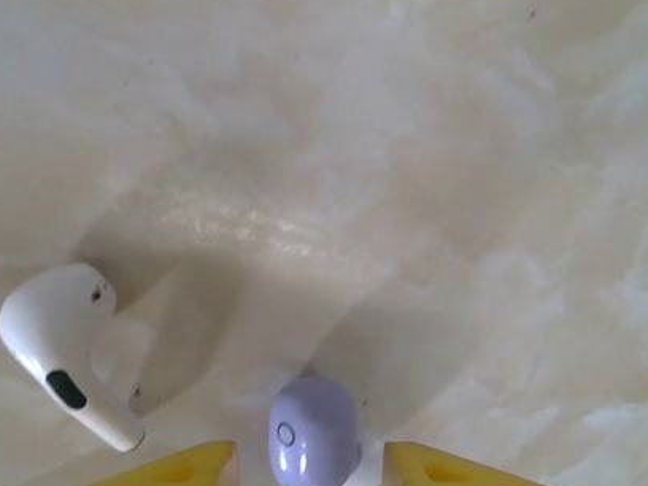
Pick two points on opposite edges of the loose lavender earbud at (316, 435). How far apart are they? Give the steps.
Physical size ≈ 1.6 cm
Edge pixels: (269, 438), (359, 433)
Size in the image = √((359 - 269)² + (438 - 433)²) = 90 px
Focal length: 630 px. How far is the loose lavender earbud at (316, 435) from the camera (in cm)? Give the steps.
Distance = focal length · physical size / size in the image = 630 · 1.6 / 90 = 11.2 cm
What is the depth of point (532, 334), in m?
0.137
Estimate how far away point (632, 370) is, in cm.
15.1
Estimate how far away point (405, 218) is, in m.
0.119
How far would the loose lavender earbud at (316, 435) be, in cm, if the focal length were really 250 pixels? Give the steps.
Distance = focal length · physical size / size in the image = 250 · 1.6 / 90 = 4.4 cm
